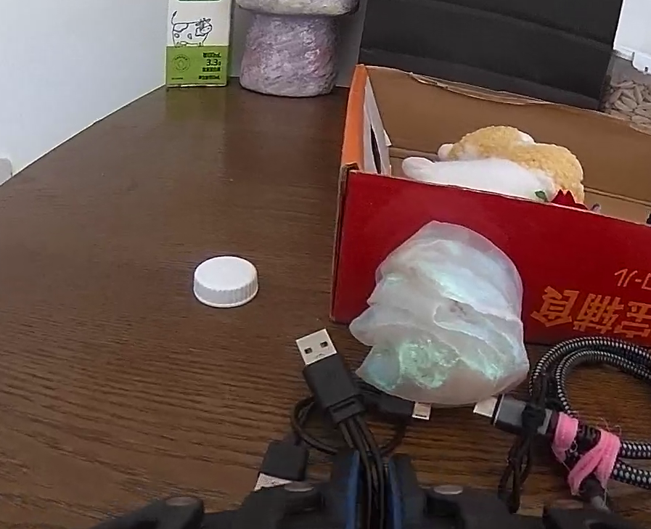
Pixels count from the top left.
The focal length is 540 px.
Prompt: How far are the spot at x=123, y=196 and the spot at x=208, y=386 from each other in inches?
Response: 7.3 in

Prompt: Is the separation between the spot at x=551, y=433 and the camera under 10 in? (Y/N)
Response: Y

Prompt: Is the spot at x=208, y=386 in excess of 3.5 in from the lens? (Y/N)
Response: Y

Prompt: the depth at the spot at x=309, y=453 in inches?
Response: 6.7 in

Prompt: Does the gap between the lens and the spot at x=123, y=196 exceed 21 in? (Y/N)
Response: N

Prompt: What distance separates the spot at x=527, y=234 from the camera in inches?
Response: 7.9 in

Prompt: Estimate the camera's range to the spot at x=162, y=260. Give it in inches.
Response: 10.7 in

